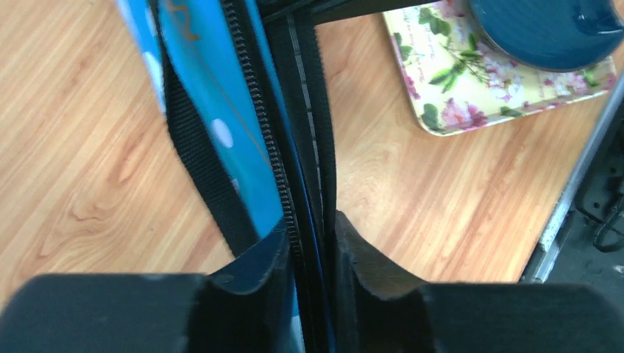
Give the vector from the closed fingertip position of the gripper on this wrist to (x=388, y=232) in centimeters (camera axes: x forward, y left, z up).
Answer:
(14.2, -6.6, -3.1)

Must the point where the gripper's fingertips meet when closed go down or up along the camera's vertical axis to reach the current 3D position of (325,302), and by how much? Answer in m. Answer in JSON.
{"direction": "down", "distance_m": 0.025}

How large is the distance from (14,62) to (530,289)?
0.39 meters

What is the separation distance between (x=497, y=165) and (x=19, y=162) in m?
0.43

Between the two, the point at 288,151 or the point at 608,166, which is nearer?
the point at 288,151

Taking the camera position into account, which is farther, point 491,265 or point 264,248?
point 491,265

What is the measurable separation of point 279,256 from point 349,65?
0.25m

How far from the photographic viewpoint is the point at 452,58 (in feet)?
1.02

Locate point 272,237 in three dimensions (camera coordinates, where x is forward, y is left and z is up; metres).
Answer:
(0.110, 0.016, -0.020)

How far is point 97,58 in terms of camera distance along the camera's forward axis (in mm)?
279

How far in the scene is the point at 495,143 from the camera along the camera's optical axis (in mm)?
311

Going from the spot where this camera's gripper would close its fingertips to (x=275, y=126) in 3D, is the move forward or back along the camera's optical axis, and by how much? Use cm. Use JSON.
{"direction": "back", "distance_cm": 4.6}

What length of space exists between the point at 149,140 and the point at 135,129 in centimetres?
1.6

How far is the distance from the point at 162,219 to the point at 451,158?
269 mm

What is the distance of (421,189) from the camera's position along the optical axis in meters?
0.30

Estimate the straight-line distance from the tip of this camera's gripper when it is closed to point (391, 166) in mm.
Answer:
166

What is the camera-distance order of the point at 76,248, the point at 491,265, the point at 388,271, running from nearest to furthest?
1. the point at 388,271
2. the point at 76,248
3. the point at 491,265

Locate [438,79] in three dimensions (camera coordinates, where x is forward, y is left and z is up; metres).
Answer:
(0.307, -0.117, 0.098)

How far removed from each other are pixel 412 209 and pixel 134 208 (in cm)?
24.6

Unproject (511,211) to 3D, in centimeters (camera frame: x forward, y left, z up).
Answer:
(30.6, -18.7, -3.1)

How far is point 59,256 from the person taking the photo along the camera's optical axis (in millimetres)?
261

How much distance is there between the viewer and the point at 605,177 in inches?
12.18

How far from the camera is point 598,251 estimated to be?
1.006ft

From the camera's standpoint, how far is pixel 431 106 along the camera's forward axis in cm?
30.4

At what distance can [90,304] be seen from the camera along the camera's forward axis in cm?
3.2

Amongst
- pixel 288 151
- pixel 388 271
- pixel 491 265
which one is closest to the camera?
pixel 388 271
